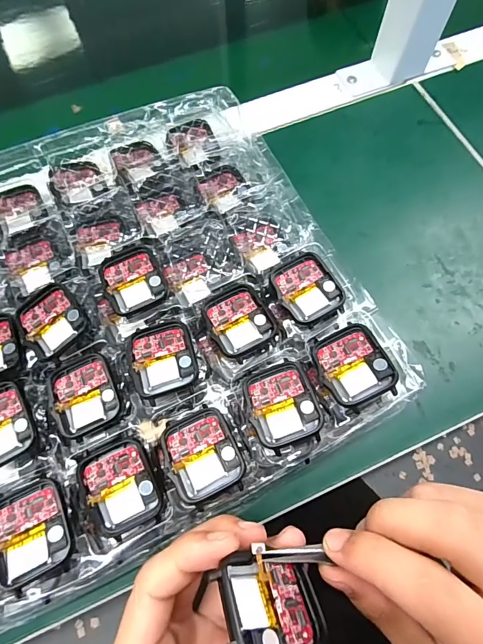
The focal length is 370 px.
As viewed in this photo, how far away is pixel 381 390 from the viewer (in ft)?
0.67

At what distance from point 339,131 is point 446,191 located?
0.367 ft

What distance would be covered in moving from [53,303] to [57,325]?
0.01 metres

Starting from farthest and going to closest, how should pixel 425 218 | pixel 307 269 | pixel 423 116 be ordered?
pixel 423 116 > pixel 425 218 > pixel 307 269

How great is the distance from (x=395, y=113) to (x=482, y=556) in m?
0.37

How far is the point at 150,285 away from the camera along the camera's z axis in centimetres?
23.8

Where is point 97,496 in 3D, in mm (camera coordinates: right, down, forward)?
(-76, 92, 195)

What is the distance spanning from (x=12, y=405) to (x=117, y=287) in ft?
0.30

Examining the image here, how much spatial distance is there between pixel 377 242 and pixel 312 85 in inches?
7.28

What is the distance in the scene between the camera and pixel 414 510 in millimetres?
149

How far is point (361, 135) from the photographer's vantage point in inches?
13.66

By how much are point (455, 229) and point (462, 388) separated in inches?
5.42

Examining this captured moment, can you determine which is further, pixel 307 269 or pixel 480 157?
pixel 480 157

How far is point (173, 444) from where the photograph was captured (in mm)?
202

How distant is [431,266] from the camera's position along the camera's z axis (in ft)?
0.99

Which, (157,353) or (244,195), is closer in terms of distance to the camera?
(157,353)

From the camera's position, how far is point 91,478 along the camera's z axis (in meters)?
0.20

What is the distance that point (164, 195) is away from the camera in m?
0.27

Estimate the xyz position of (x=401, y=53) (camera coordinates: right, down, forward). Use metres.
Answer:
(0.147, -0.247, 0.340)

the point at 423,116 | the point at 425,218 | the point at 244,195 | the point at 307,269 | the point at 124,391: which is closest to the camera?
the point at 124,391

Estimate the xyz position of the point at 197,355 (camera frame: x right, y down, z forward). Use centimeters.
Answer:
(-2.7, 2.1, 22.8)

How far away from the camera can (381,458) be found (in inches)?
9.90

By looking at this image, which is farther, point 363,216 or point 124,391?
point 363,216
